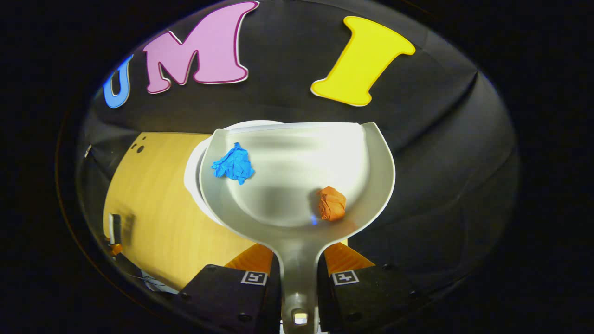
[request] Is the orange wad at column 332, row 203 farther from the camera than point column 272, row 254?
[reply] Yes.
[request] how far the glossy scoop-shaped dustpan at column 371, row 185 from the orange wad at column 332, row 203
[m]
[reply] 0.050 m.
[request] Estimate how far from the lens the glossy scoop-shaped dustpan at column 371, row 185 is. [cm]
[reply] 14.9 cm.
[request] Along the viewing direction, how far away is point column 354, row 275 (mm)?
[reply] 61 mm.
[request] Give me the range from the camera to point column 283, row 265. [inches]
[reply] 3.5 in.
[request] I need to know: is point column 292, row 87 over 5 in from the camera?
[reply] Yes.
